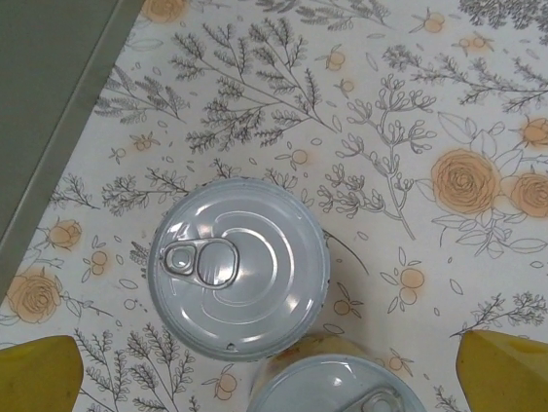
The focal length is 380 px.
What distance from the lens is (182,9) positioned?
25.0cm

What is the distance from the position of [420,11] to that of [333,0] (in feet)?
0.188

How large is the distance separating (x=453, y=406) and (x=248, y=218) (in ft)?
0.491

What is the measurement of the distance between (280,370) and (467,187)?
0.153 metres

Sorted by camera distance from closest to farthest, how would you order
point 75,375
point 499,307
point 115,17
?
point 75,375, point 499,307, point 115,17

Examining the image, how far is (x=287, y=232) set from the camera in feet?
0.515

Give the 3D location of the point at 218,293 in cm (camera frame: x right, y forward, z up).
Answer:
(-2.3, 15.3, -3.5)

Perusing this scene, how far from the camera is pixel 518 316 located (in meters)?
0.207

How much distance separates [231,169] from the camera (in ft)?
0.743

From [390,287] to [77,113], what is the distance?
0.683 ft

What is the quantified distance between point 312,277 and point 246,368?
0.272ft

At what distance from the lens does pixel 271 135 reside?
231mm

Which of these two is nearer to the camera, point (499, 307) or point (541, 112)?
point (499, 307)

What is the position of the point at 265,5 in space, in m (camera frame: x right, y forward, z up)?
(-0.006, 0.250, 0.132)

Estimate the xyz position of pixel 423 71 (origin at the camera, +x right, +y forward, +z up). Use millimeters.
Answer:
(94, 239, 84)

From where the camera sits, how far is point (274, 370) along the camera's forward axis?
0.502ft

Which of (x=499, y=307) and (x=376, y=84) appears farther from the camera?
(x=376, y=84)

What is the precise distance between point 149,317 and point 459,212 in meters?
0.186

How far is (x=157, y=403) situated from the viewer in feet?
0.656

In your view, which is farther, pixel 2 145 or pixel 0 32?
pixel 2 145

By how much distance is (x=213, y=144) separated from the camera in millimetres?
230

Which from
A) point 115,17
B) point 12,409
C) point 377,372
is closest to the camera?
point 12,409

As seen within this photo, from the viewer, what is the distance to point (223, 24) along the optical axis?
24.7 centimetres
